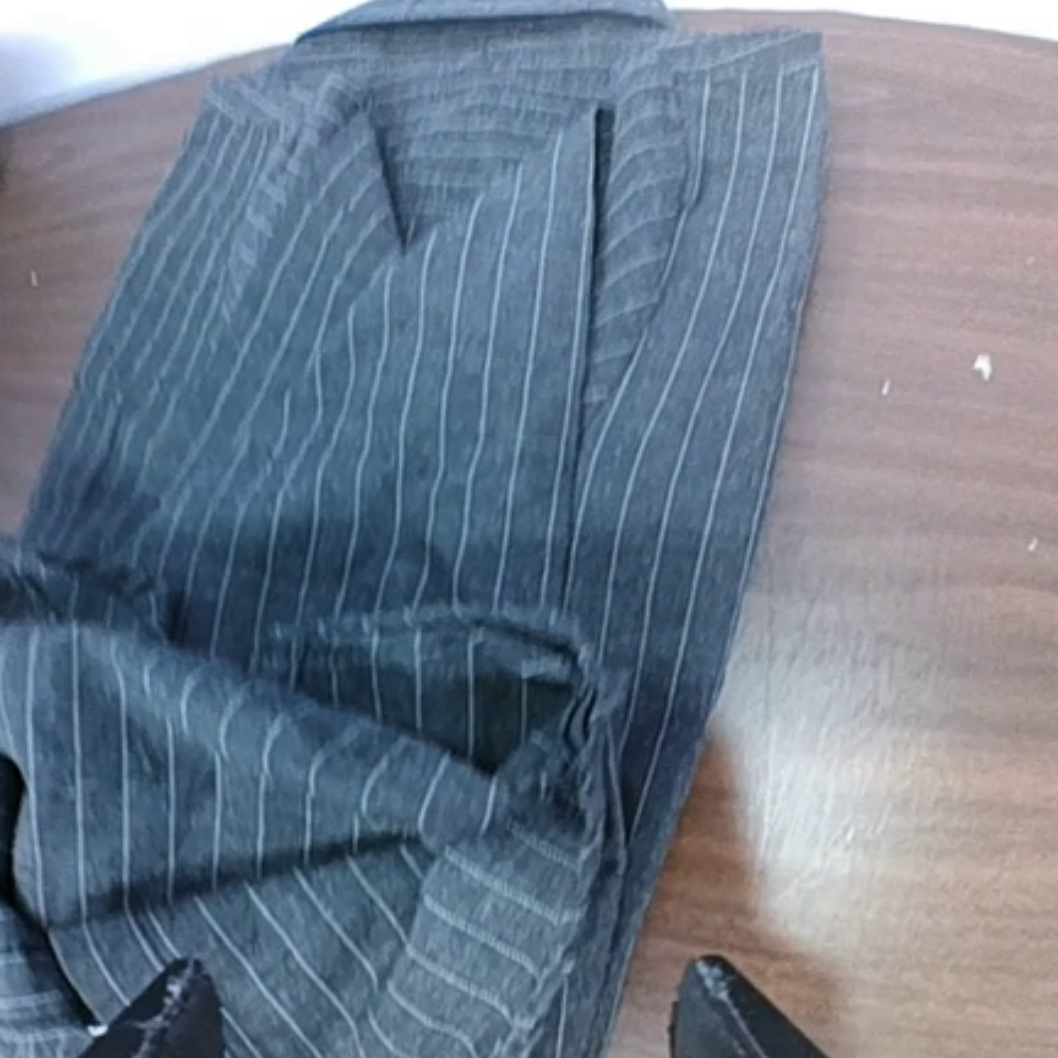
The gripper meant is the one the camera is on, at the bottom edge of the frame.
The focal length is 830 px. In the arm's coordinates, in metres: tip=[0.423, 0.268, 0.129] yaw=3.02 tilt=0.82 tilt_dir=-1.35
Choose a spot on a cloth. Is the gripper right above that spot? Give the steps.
Cloth: at (375, 777)
Spot straight below the gripper: (561, 947)
Gap right in the picture ≈ -0.030 m
Gap up in the picture ≈ 0.035 m
Picture right, in the arm's axes = (cos(yaw), sin(yaw)) = (cos(3.02), sin(3.02)) = (-0.993, 0.121)
Picture up, in the arm's axes = (-sin(yaw), cos(yaw)) = (-0.121, -0.993)
Move = gap right × picture right + gap up × picture up = -0.030 × (-0.993, 0.121) + 0.035 × (-0.121, -0.993) = (0.026, -0.038) m
Goal = tip + move = (0.423, 0.268) + (0.026, -0.038) = (0.449, 0.230) m
Length of the move = √(0.026² + (-0.038)²) = 0.046 m
Lined up (within 0.02 m)? 0.046 ≥ 0.02, so no
